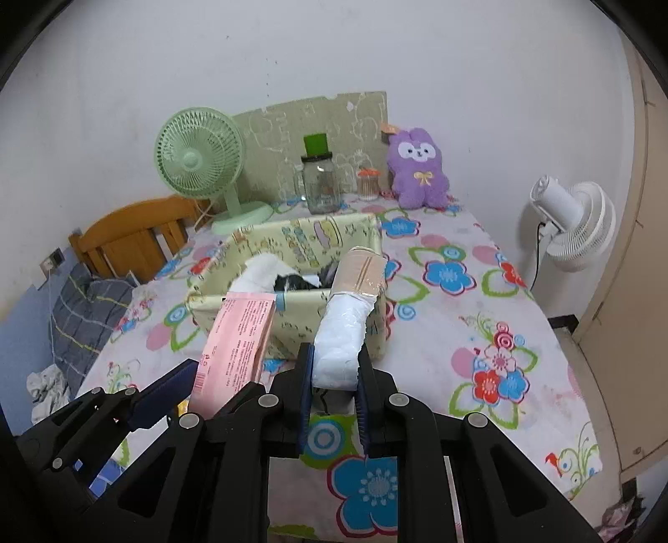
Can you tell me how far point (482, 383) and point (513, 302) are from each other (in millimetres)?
144

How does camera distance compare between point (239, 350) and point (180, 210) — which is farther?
point (180, 210)

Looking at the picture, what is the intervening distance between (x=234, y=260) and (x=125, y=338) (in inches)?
10.47

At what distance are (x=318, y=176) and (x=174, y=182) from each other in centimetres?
33.3

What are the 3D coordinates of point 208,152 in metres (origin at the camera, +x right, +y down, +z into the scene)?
(-0.250, -0.269, 0.426)

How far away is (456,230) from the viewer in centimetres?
45.4

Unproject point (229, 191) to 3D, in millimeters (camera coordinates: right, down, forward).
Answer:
(-257, -237, 579)

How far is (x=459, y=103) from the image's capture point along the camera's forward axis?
0.490 metres

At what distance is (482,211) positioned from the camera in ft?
2.206

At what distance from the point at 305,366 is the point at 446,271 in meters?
0.325

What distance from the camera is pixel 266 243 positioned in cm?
34.8

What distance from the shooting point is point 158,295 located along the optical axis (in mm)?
425

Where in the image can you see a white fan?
[580, 217]

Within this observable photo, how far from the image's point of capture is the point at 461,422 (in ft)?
0.224

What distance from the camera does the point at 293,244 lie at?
0.344 meters

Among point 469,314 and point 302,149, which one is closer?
point 469,314

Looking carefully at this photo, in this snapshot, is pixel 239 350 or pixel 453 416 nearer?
pixel 239 350

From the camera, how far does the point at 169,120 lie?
14.89 inches
